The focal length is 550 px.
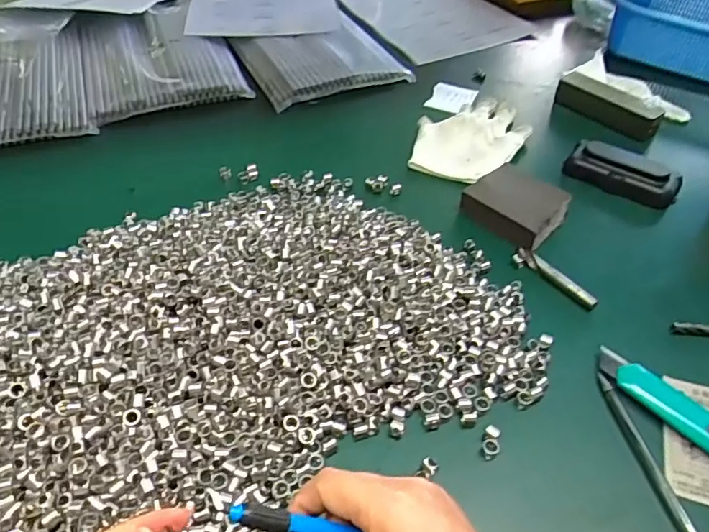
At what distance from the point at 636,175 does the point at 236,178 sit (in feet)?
1.32

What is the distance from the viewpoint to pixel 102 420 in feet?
1.12

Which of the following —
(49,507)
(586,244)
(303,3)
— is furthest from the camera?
(303,3)

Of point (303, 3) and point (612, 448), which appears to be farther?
point (303, 3)

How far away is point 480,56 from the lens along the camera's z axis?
758mm

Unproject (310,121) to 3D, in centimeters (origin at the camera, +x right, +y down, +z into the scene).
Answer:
(-5.2, -17.1, 64.8)

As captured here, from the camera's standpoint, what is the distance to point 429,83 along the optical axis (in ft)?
2.31

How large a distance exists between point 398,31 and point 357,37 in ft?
0.33

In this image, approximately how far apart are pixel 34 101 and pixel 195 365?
1.459 ft

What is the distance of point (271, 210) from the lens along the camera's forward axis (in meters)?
0.51

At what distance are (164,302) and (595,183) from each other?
0.44 metres

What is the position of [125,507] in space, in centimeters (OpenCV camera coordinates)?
(-13.3, 14.1, 31.8)

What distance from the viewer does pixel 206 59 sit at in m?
0.71

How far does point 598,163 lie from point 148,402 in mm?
479

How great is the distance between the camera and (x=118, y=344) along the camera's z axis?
37.1cm

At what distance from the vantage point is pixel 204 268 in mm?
429

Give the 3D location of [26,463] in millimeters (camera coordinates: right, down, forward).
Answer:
(-198, 119, 330)

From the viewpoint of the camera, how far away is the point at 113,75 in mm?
677

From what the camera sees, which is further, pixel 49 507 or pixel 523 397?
pixel 523 397

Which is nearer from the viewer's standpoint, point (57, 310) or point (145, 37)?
point (57, 310)

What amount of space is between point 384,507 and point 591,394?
8.37 inches

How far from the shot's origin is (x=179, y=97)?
0.66 metres

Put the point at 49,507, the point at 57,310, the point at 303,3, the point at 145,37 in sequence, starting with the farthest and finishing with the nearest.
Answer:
1. the point at 303,3
2. the point at 145,37
3. the point at 57,310
4. the point at 49,507
